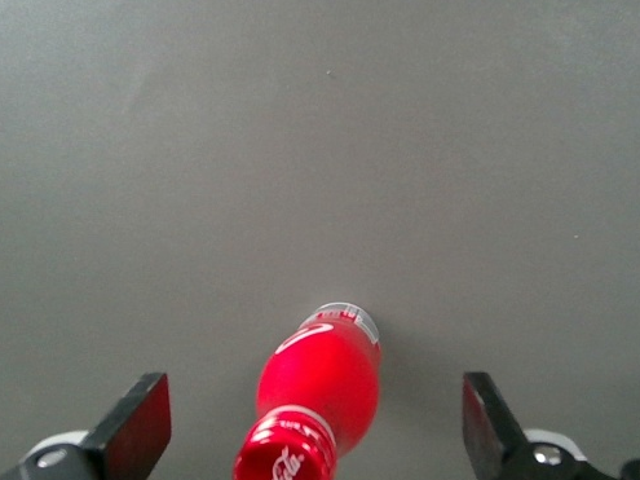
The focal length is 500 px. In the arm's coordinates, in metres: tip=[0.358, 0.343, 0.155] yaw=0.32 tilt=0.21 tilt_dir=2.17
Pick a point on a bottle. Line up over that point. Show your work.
Bottle: pixel (312, 415)
Where the gripper would land: (318, 366)
Error right in the image: about 0.001 m
Error up in the image: about -0.008 m
Image right, in the arm's axes = (cos(yaw), sin(yaw)) = (cos(0.32), sin(0.32)) = (0.949, 0.315)
Image up, in the arm's axes = (-sin(yaw), cos(yaw)) = (-0.315, 0.949)
Move = error right * image right + error up * image up = 0.001 * (0.949, 0.315) + (-0.008) * (-0.315, 0.949) = (0.003, -0.007) m
New position = tip + move = (0.358, 0.343) + (0.003, -0.007) = (0.361, 0.336) m
Length of the move = sqrt(0.003^2 + (-0.007)^2) = 0.008 m
Lined up already (within 0.02 m)? 0.008 < 0.02, so yes
